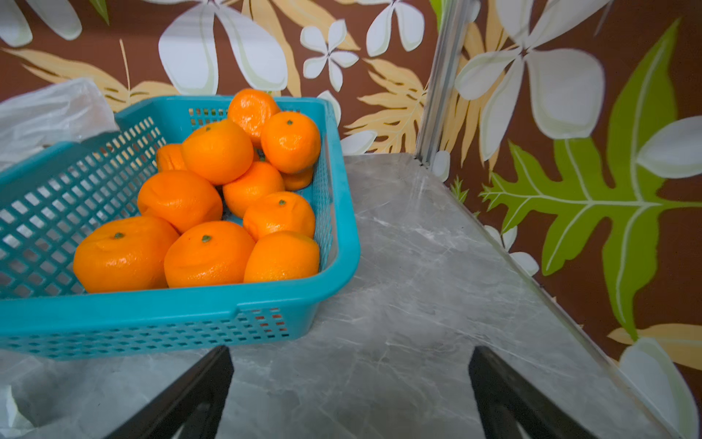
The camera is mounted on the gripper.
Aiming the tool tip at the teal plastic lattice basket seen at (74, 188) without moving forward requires twenty-six centimetres left and one centimetre up.
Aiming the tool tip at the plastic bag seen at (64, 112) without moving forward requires twenty-five centimetres left and seven centimetres up.
